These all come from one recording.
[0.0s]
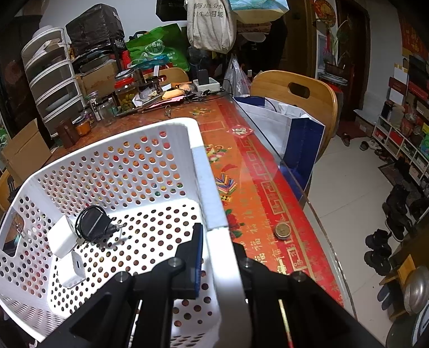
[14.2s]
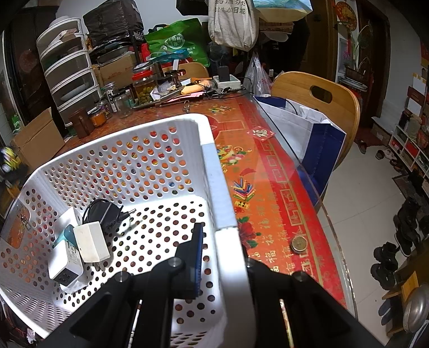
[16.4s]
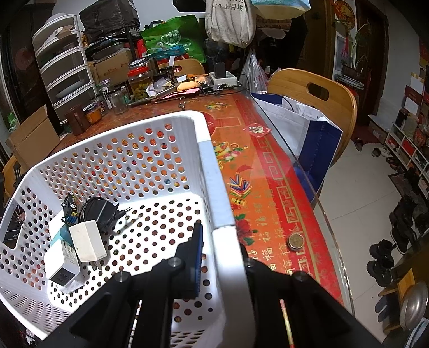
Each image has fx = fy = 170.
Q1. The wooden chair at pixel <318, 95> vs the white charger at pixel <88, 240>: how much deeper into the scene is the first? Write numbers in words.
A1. thirty-six centimetres

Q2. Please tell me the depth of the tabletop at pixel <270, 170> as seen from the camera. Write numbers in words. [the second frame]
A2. twenty-eight centimetres

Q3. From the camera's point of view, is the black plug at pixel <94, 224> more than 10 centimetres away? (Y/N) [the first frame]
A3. Y

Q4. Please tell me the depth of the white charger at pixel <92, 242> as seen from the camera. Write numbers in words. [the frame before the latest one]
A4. fifteen centimetres

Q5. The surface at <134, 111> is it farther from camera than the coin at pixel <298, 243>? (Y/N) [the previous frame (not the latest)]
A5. Y

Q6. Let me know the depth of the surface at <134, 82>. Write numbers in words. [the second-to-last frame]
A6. fifty-eight centimetres

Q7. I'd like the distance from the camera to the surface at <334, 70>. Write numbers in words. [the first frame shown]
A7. one hundred thirty-four centimetres

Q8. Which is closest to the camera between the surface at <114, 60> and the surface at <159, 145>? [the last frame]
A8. the surface at <159, 145>

